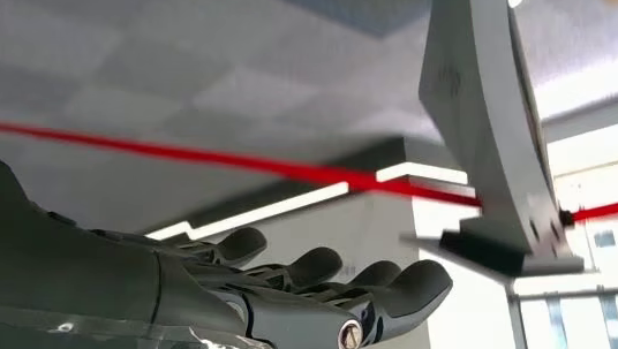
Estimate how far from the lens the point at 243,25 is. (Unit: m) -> Roughly 1.920 m.
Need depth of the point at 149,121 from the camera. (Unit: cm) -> Roughly 279.0 cm.
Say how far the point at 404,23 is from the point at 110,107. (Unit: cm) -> Roughly 155.1 cm.
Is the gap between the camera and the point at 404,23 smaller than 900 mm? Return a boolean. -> False
